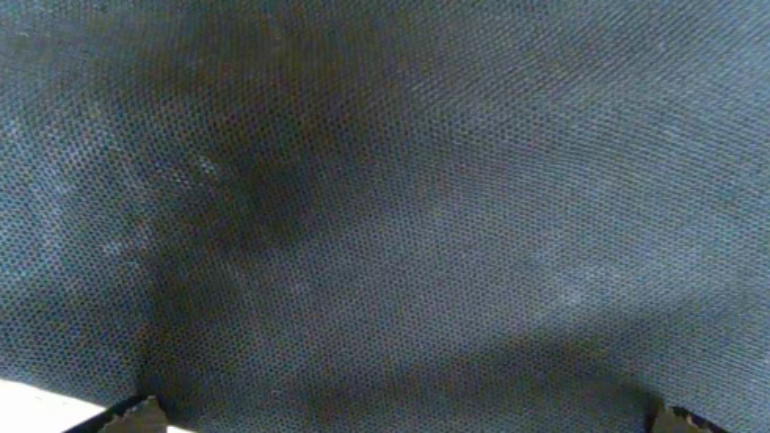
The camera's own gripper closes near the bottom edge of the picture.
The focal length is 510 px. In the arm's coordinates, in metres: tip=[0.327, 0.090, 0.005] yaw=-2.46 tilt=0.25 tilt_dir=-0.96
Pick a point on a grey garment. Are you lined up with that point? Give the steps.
Grey garment: at (414, 211)
Going straight down, the gripper lands at: (406, 406)
Error right in the image ~ 0.001 m
Error up in the image ~ 0.039 m
Image right, in the arm's axes = (cos(yaw), sin(yaw)) = (cos(-2.46), sin(-2.46)) = (-0.777, -0.630)
Image up, in the arm's axes = (-sin(yaw), cos(yaw)) = (0.630, -0.777)
Move = error right * image right + error up * image up = 0.001 * (-0.777, -0.630) + 0.039 * (0.630, -0.777) = (0.024, -0.031) m
New position = tip + move = (0.327, 0.090) + (0.024, -0.031) = (0.351, 0.059) m
Length of the move = sqrt(0.024**2 + (-0.031)**2) = 0.039 m
Lined up (within 0.02 m)? 0.039 >= 0.02, so no
